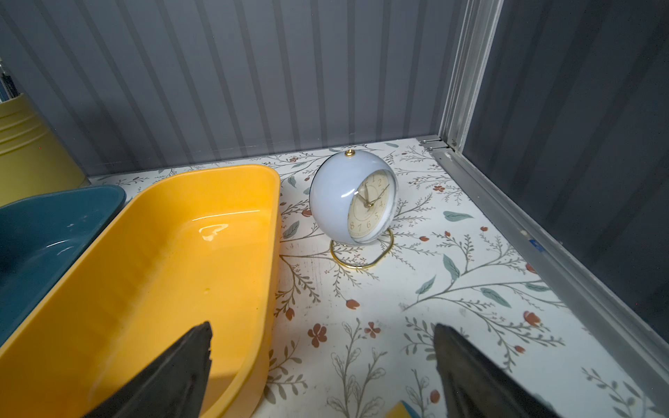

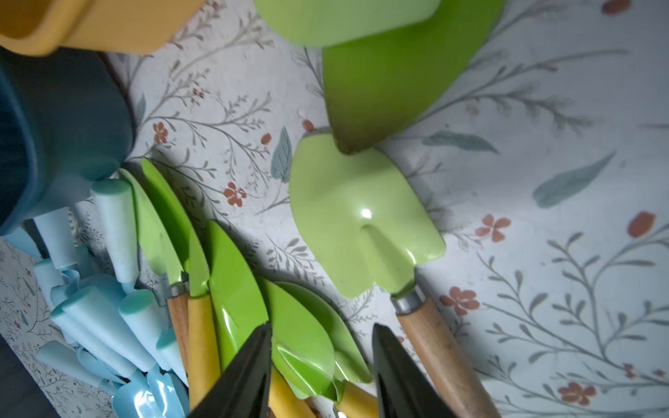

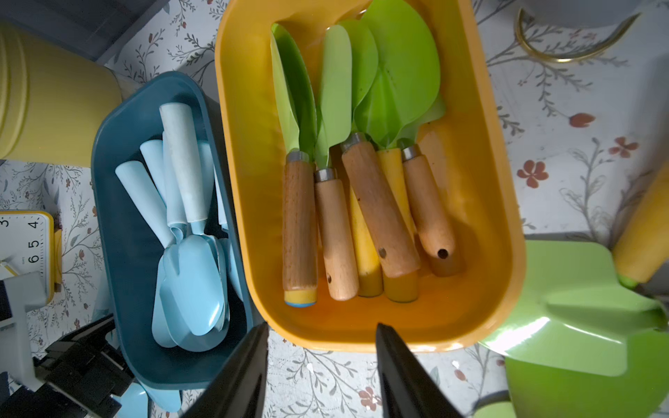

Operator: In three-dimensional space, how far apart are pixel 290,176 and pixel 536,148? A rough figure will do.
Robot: 168 mm.
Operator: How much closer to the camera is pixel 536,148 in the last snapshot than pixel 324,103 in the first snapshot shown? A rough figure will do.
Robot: 284 mm.
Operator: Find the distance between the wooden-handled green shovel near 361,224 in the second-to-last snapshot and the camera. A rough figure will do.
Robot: 145 mm.
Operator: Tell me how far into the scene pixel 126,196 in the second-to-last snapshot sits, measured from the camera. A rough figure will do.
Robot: 196 mm.
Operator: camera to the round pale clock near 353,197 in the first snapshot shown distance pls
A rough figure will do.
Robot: 204 mm.
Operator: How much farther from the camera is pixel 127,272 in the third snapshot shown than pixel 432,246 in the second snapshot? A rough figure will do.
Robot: 111 mm.
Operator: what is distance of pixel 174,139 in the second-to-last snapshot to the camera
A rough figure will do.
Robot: 179 mm.
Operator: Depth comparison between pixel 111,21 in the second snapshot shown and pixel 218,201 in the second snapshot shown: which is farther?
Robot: Pixel 218,201 in the second snapshot shown.
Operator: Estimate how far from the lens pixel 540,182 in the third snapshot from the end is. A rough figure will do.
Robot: 327 mm.
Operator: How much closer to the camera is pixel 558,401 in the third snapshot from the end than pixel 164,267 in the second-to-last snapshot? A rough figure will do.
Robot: 72 mm.
